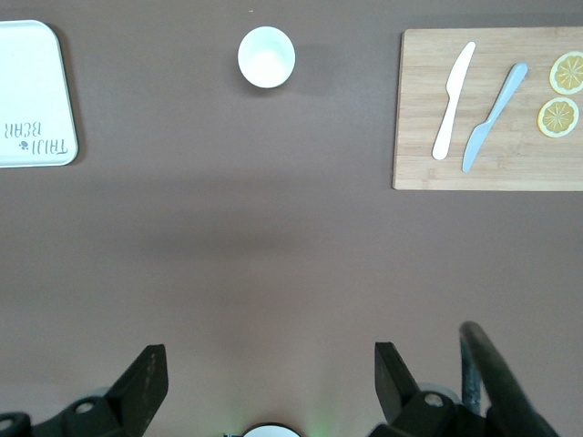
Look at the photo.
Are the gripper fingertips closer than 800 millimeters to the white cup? yes
